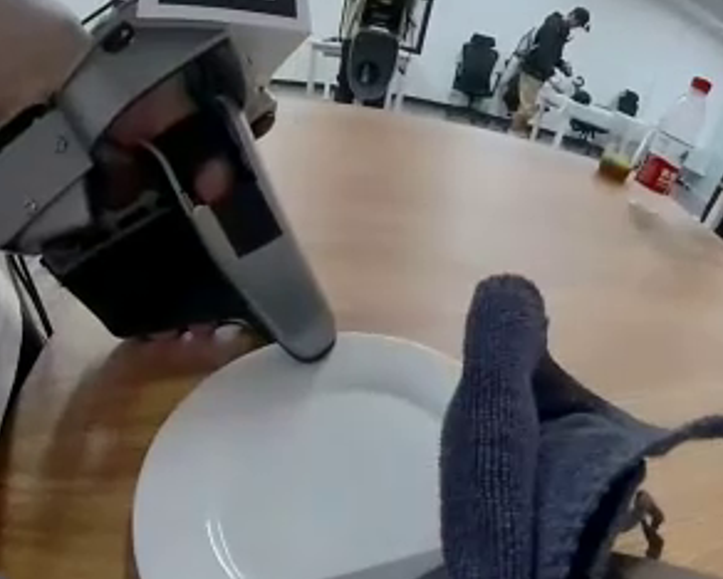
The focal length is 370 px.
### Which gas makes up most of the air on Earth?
Nitrogen

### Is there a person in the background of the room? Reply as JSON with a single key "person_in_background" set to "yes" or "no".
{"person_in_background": "yes"}

### The spot at column 684, row 273 and the cloth seen at column 518, row 454: which one is nearer to the camera?
The cloth seen at column 518, row 454.

### how about the spot at column 263, row 305, is it farther than 0.3 meters from the camera
No.

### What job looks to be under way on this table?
It looks like a white plate is being handled or wiped with a dark grey cloth.

### What's the range from the camera to the spot at column 625, row 110 in m?
4.408 meters.

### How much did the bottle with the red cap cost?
The photo doesn't show a price, so I can't tell what the bottle cost.

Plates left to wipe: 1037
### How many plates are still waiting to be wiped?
There are 1037 plates left to wipe.

### What is the depth value of the spot at column 632, row 95 in m?
4.252 meters.

